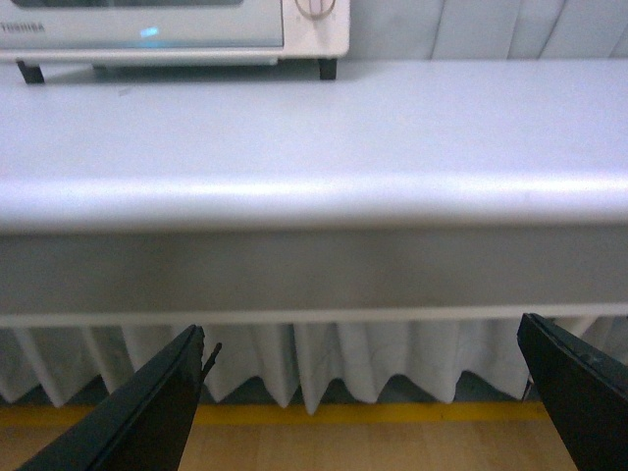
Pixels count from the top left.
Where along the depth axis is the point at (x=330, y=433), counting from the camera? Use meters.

Roughly 0.871 m.

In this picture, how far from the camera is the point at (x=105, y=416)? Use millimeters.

Approximately 69 mm.

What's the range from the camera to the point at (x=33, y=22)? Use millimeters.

Roughly 389 mm from the viewpoint.

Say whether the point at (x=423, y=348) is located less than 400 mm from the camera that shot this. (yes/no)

no

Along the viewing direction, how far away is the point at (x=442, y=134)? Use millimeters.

Roughly 287 mm from the viewpoint.

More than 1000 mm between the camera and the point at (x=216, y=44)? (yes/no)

no

